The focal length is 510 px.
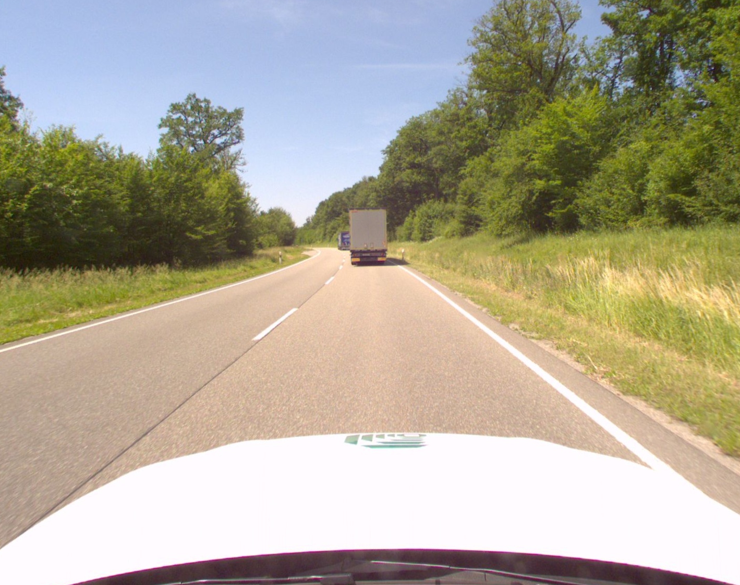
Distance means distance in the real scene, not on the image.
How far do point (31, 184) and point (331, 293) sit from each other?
12431mm

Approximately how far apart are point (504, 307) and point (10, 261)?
19.3 meters

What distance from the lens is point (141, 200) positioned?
30.6m

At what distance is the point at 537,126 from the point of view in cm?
2329

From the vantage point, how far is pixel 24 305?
14068 mm

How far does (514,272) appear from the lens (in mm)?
16882

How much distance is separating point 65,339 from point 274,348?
159 inches

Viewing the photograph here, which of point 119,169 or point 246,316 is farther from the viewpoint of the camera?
point 119,169

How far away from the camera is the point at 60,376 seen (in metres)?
6.30

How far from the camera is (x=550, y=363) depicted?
6.37m

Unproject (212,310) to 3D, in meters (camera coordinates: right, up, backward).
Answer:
(-3.82, -0.39, -12.53)

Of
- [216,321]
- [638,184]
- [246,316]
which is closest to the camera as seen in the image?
[216,321]

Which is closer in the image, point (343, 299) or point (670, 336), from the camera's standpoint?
point (670, 336)

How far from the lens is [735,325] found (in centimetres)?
613

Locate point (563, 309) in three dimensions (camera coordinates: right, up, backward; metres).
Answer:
(4.38, -0.36, -11.44)

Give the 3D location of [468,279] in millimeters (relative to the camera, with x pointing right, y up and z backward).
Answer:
(4252, 630, -21683)

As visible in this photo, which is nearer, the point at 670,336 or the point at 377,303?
the point at 670,336

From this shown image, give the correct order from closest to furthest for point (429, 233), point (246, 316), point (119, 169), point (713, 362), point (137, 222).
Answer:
point (713, 362) → point (246, 316) → point (119, 169) → point (137, 222) → point (429, 233)

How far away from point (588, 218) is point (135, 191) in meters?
24.8

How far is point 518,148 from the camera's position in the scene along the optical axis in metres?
27.4

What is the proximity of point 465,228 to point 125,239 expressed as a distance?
2986 centimetres

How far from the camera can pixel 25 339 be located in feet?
29.4

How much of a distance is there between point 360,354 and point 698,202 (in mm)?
12448
